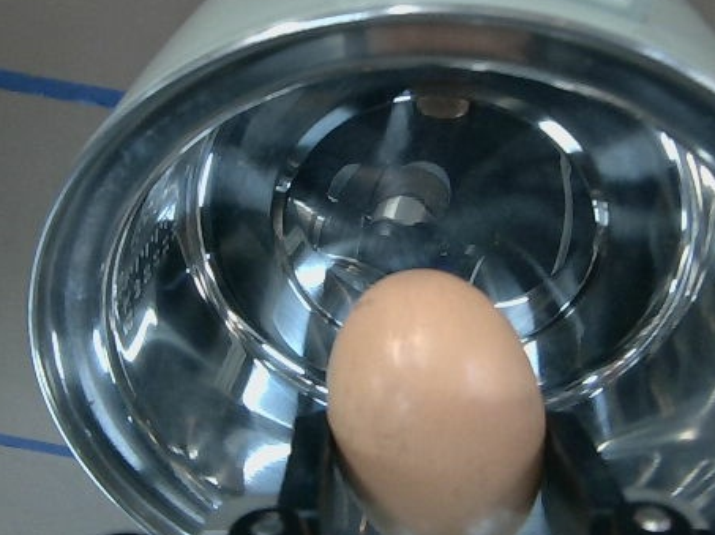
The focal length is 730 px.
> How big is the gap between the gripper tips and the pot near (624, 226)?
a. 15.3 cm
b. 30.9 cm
a
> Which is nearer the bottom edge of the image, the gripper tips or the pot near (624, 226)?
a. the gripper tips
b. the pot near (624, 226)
a
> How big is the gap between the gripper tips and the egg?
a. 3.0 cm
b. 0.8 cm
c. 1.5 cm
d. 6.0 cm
a
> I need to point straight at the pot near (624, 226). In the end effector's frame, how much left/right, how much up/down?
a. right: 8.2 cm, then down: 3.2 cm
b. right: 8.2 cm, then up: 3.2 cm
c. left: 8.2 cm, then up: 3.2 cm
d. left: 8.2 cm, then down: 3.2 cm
b
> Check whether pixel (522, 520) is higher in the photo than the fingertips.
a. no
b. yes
a
